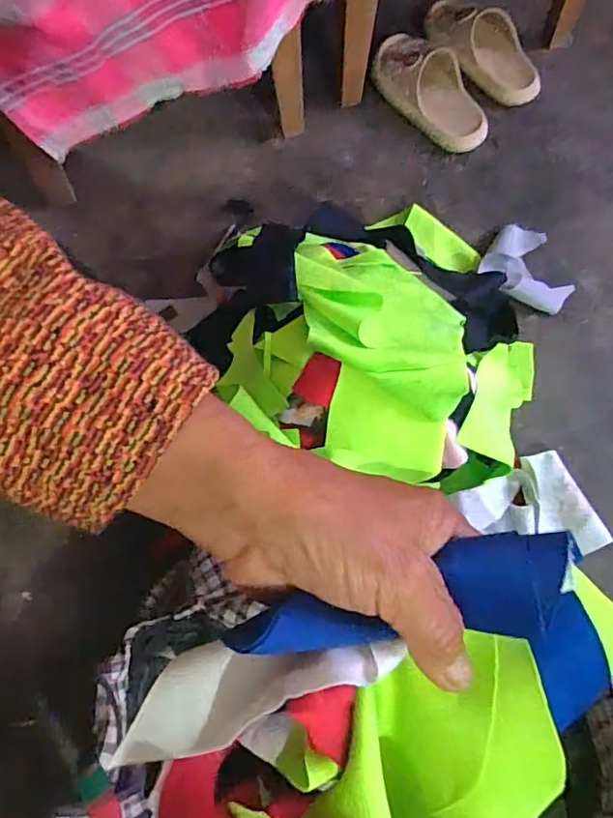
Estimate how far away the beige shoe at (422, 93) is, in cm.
86.6
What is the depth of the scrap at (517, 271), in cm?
77.5
